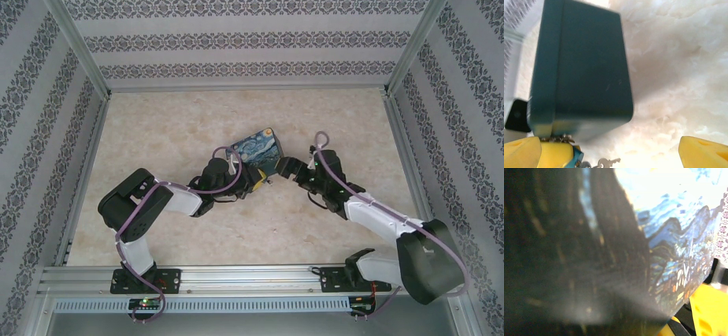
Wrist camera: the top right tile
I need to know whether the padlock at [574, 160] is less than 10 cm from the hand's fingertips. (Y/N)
Y.
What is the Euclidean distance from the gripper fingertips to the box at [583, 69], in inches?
2.2 in.
